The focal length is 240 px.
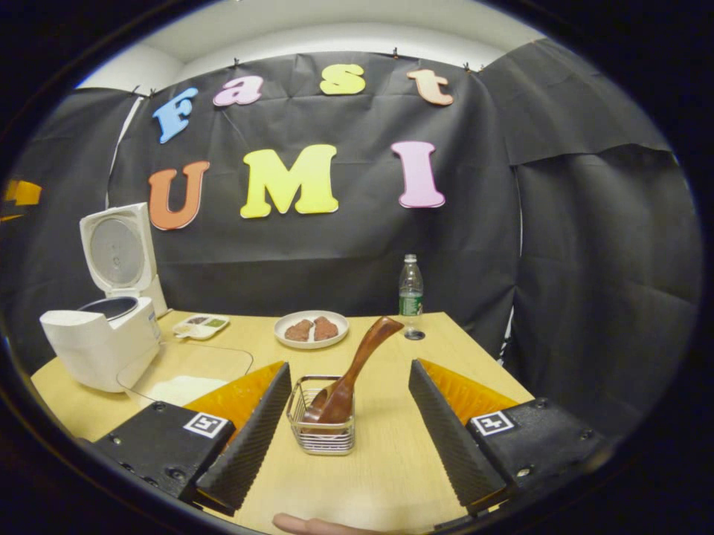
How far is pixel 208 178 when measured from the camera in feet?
2.394

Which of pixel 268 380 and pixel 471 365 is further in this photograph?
pixel 471 365

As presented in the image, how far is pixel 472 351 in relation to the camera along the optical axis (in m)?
0.478

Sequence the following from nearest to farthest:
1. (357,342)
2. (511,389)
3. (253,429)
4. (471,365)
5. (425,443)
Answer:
(253,429), (425,443), (511,389), (471,365), (357,342)

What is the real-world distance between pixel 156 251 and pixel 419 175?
1.092m

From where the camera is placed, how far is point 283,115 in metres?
0.761

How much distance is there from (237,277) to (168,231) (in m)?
0.388

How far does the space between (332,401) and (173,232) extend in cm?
91.0

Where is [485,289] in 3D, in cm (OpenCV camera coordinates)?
(53.0, 10.0, 87.6)

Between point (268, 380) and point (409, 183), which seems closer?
point (268, 380)

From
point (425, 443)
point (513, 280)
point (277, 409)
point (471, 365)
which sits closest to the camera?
point (277, 409)

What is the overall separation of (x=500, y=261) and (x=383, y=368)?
0.727 meters

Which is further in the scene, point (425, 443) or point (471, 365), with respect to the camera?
point (471, 365)

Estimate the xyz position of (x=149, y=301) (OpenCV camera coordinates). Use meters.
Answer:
(-0.487, 0.088, 0.392)

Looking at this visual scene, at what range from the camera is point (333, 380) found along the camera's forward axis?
28.9 cm

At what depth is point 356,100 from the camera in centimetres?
77.6

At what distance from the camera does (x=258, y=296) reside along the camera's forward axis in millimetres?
791

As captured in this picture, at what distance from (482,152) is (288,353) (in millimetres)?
1084

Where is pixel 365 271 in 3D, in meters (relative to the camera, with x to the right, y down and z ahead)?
(0.030, 0.016, 0.828)

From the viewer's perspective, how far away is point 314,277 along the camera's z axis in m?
0.810

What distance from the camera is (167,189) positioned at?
69.9 centimetres

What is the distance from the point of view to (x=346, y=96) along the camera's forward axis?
77.1 centimetres

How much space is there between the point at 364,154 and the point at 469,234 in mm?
527
